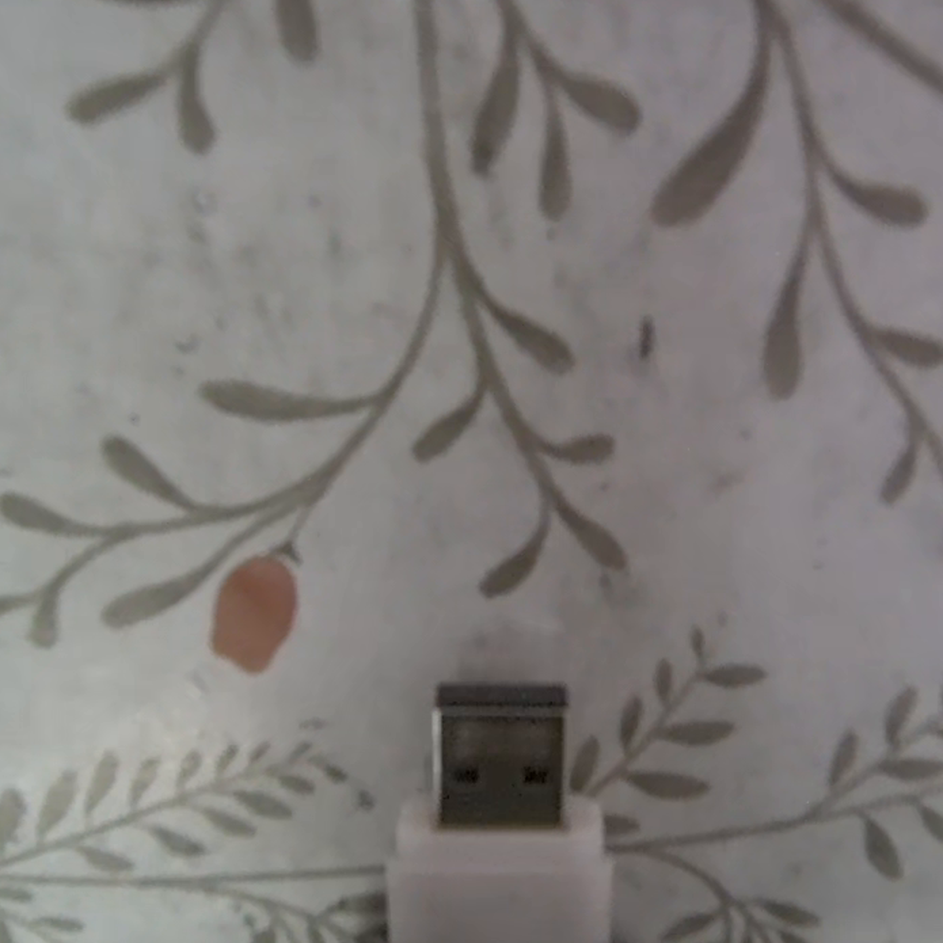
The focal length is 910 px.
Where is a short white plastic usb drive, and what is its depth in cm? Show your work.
Pixel: (504, 875)
Opposite edges: (388, 911), (611, 911)
Apparent size = 611 - 388 = 223 px
Physical size ≈ 2.1 cm
Distance from the camera = focal length × physical size / apparent size = 910 × 2.1 / 223 = 8.6 cm
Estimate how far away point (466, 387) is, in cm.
7.6
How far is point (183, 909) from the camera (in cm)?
9.3
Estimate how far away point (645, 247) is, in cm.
7.3
